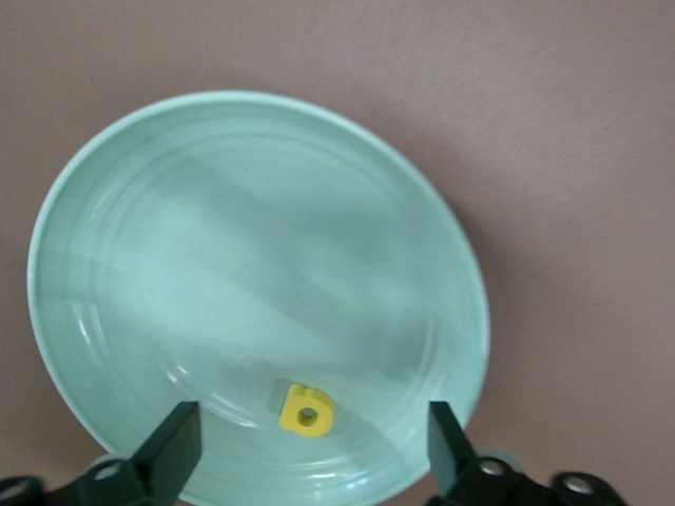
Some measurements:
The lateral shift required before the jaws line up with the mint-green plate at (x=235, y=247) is 4 centimetres to the left.
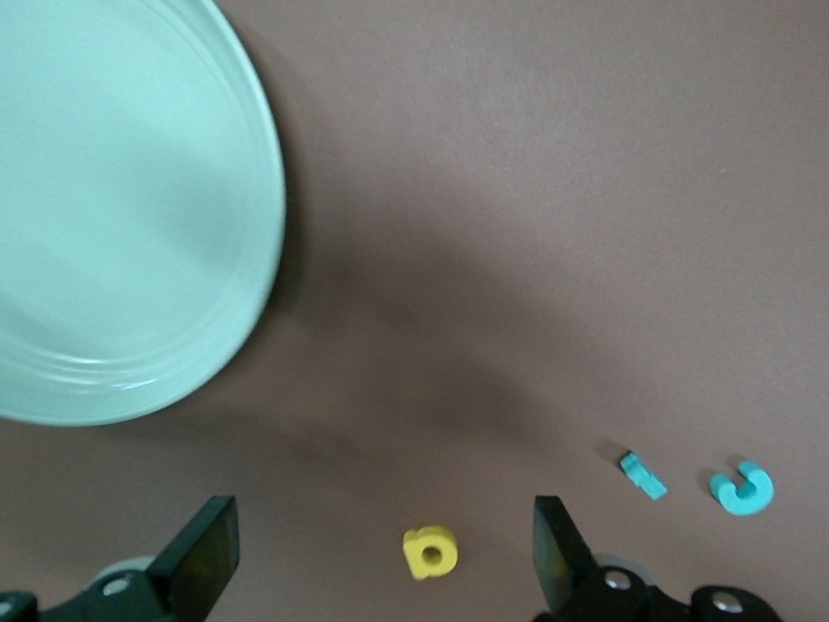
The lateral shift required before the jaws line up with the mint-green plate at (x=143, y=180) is 10 centimetres to the left.
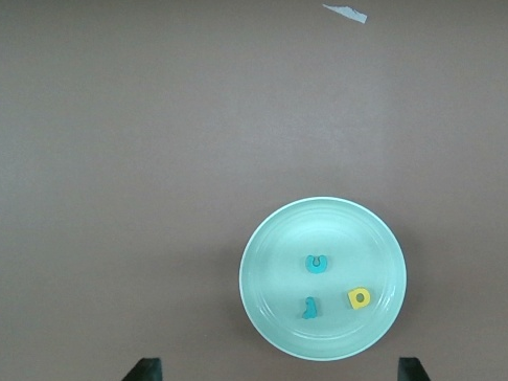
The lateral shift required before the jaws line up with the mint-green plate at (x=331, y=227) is 4 centimetres to the right.
